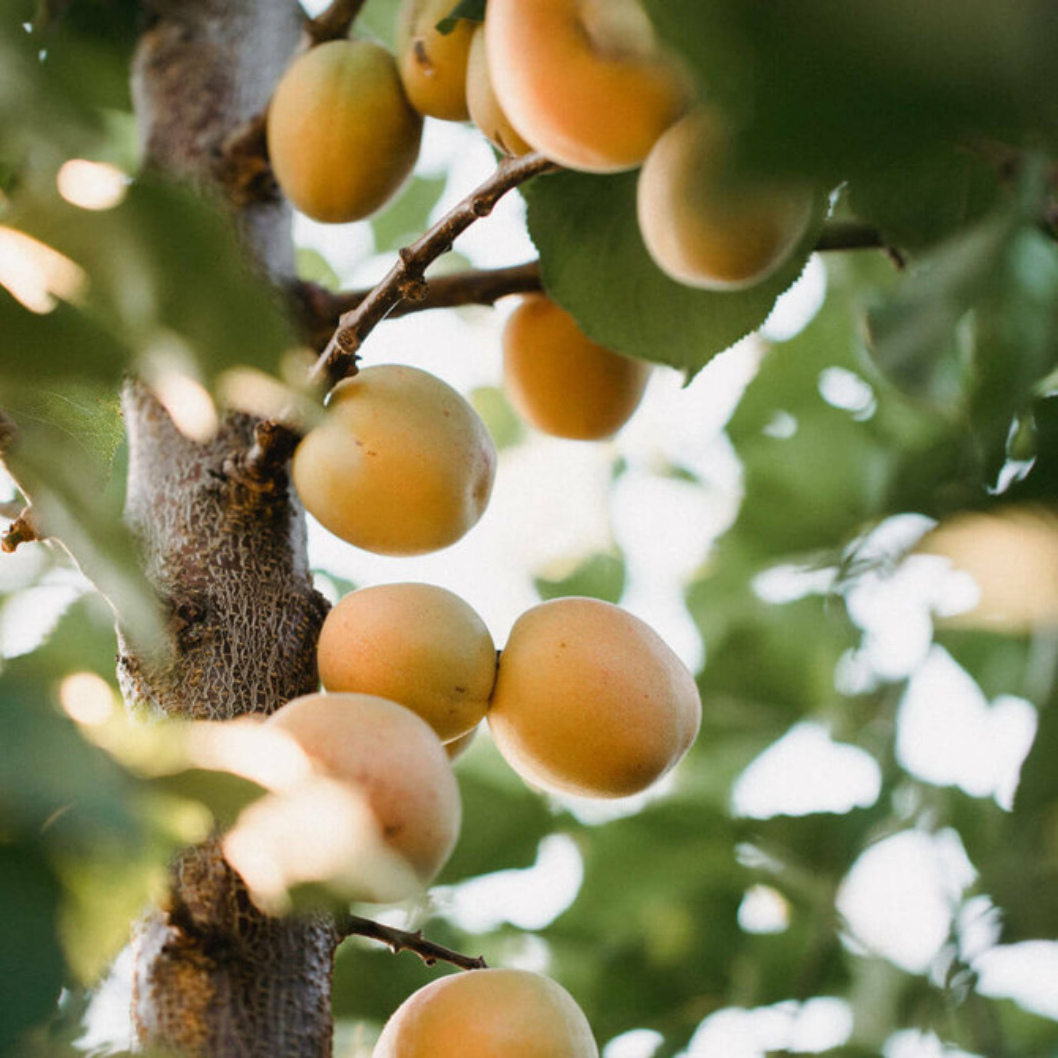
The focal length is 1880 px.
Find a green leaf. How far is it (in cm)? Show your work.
Pixel: (634, 280)
Opposite edges: (529, 213), (741, 337)
Apparent size = √((741 − 529)² + (337 − 213)²) = 246 px
Actual size ≈ 5.7 cm
Distance from the camera = focal length × actual size ÷ apparent size = 1880 × 5.7 ÷ 246 = 43.6 cm
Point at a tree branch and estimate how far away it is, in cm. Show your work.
Pixel: (417, 267)
Opposite edges: (310, 378), (531, 153)
Apparent size = √((531 − 310)² + (378 − 153)²) = 315 px
Actual size ≈ 6.5 cm
Distance from the camera = focal length × actual size ÷ apparent size = 1880 × 6.5 ÷ 315 = 38.8 cm
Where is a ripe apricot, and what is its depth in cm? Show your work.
Pixel: (591, 700)
Opposite edges: (502, 651), (684, 752)
Apparent size = √((684 − 502)² + (752 − 651)²) = 208 px
Actual size ≈ 4.6 cm
Distance from the camera = focal length × actual size ÷ apparent size = 1880 × 4.6 ÷ 208 = 41.6 cm
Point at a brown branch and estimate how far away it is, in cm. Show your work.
Pixel: (436, 296)
Opposite edges: (300, 315), (537, 277)
Apparent size = √((537 − 300)² + (315 − 277)²) = 240 px
Actual size ≈ 6.3 cm
Distance from the camera = focal length × actual size ÷ apparent size = 1880 × 6.3 ÷ 240 = 49.4 cm
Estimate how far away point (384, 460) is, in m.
0.418
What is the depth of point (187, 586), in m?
0.422
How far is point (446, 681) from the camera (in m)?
0.407
